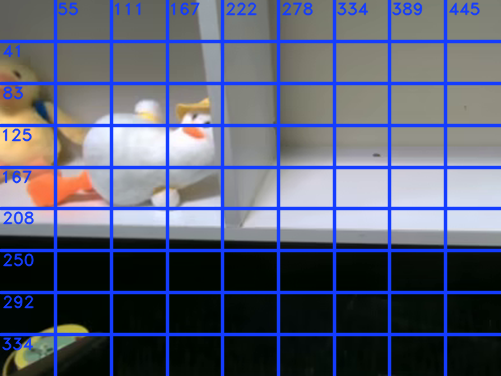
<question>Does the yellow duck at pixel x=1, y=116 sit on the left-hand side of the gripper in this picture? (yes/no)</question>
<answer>yes</answer>
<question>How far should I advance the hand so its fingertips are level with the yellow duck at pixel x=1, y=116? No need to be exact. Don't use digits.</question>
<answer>thirty-two centimetres</answer>
